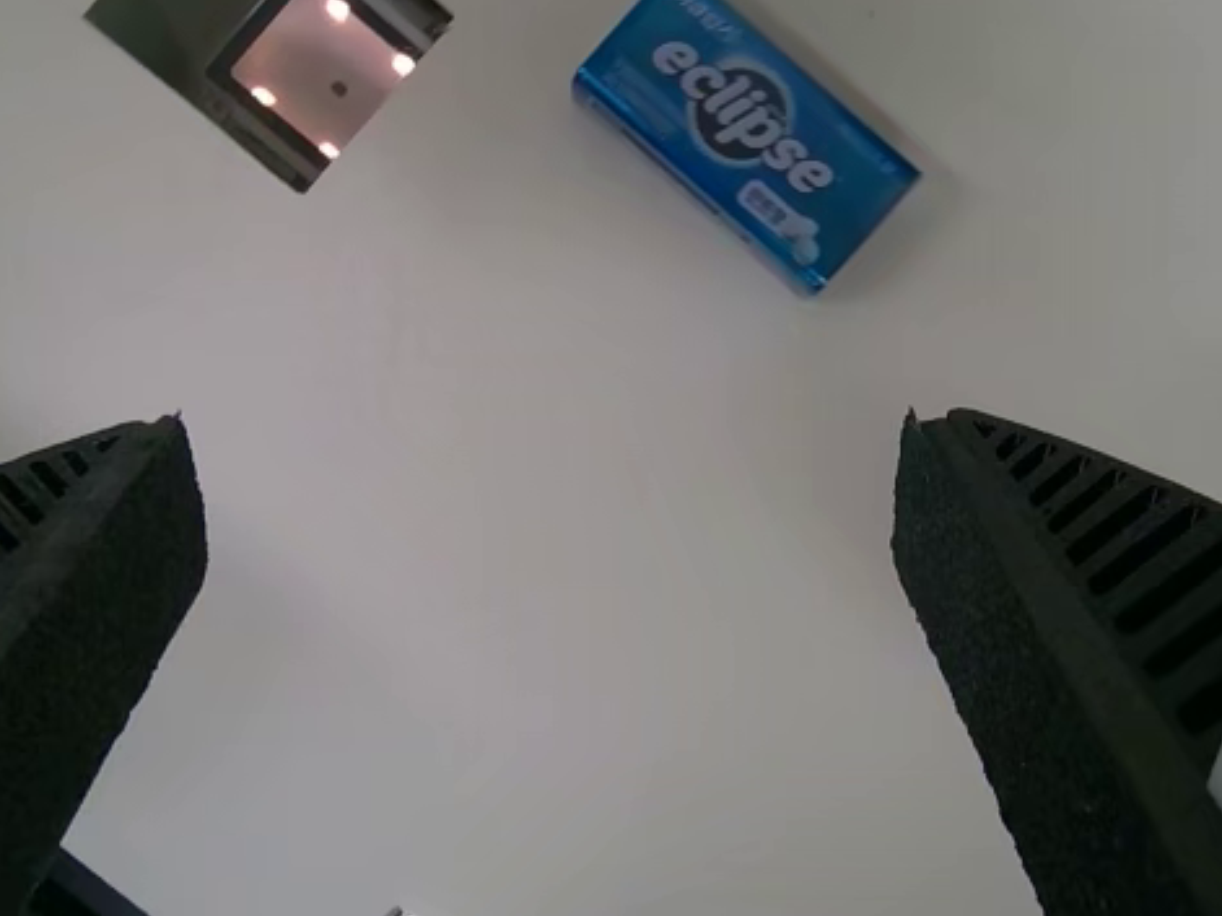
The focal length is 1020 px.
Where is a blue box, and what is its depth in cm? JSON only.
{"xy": [686, 79], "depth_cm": 23.7}
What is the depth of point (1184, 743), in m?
0.066
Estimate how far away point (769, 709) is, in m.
0.252
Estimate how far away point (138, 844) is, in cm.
24.6
